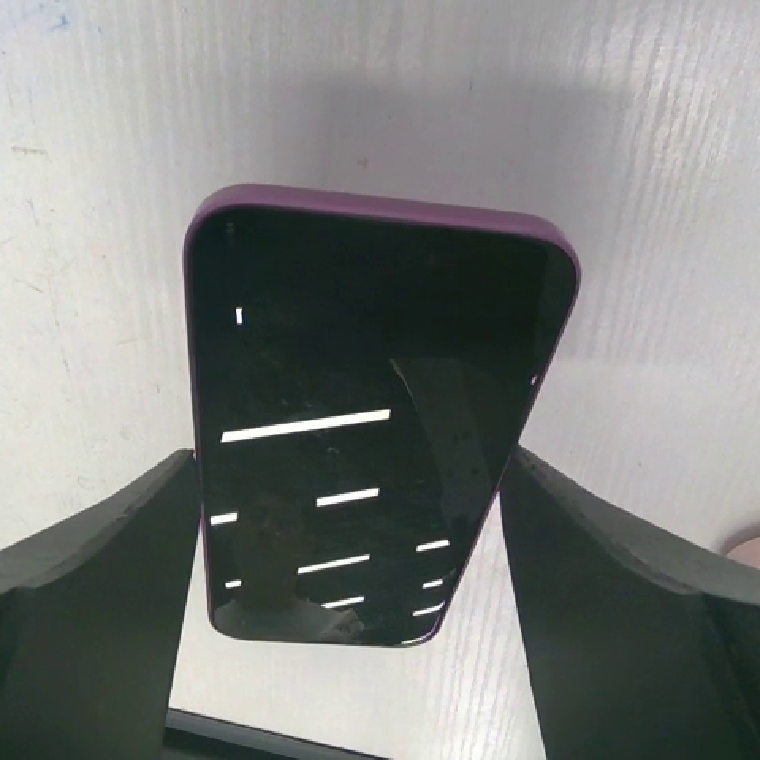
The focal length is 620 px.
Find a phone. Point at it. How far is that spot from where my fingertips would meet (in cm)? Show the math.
Where the fingertips would meet: pixel (352, 461), depth ≈ 14.9 cm
Phone: pixel (372, 336), depth ≈ 12.0 cm
Ahead = object depth - fingertip depth = 12.0 - 14.9 = -2.9 cm
Right of the fingertips ≈ 0.4 cm
Down from the fingertips ≈ -2.8 cm
Total distance = √(ahead² + right² + down²) = √((-2.9)² + 0.4² + (-2.8)²) = 4.1 cm
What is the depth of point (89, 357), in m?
0.206
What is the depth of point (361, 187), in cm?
16.0
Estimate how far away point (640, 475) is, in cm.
18.5
